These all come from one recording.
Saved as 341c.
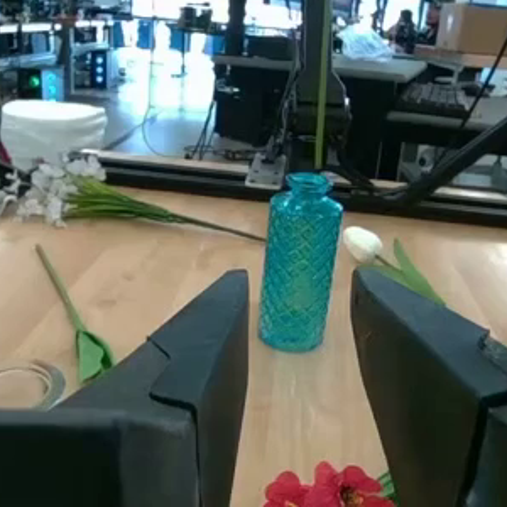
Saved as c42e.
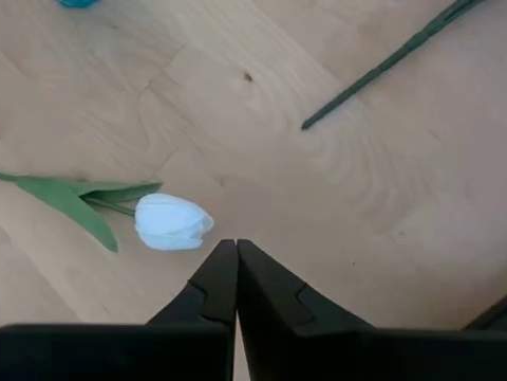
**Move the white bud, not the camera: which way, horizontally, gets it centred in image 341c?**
Left.

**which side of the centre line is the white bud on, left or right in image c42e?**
Left.

